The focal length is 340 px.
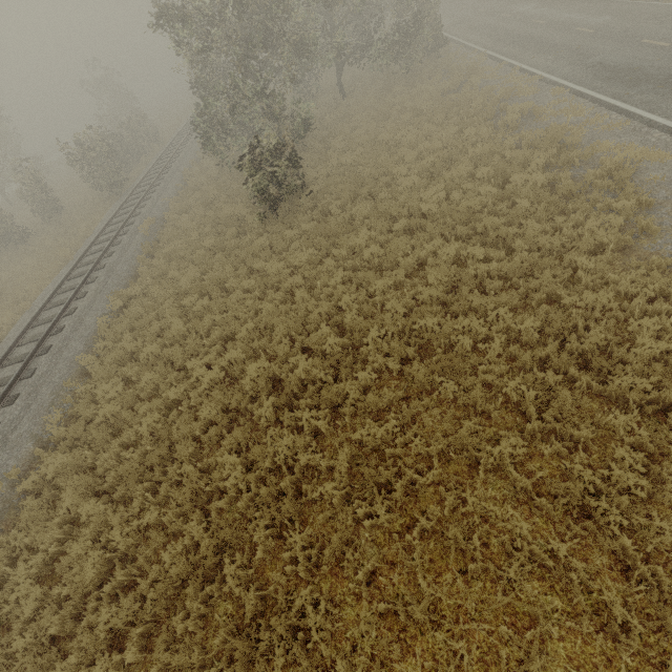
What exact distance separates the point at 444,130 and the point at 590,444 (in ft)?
48.0

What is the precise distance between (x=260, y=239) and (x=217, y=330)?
4.26m

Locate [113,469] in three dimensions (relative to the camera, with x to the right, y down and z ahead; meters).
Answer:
(-5.36, 3.23, 8.11)

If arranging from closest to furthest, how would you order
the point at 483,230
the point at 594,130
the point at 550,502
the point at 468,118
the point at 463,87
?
the point at 550,502, the point at 483,230, the point at 594,130, the point at 468,118, the point at 463,87

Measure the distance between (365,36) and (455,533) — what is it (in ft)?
93.4

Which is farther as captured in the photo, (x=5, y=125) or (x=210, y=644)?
(x=5, y=125)

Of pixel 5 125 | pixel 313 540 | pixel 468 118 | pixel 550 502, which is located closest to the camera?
pixel 550 502

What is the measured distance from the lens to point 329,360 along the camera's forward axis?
793 cm

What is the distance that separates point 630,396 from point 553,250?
4.27m

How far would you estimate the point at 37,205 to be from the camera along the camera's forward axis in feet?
80.6

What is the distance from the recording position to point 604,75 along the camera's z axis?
1339cm

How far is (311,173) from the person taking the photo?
15.7m

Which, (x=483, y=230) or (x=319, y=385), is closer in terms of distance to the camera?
(x=319, y=385)

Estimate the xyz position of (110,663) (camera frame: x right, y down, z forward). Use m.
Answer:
(-3.61, 5.24, 5.38)

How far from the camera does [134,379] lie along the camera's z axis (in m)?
10.0

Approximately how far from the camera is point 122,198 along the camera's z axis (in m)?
23.0

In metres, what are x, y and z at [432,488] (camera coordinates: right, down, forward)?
(1.69, 2.69, 5.91)

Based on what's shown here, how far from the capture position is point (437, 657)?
454 cm

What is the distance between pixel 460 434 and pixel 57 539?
8.81 metres

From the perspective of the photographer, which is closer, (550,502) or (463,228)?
(550,502)

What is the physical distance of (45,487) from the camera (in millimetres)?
8219

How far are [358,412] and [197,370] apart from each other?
4607 millimetres

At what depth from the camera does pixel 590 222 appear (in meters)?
8.18
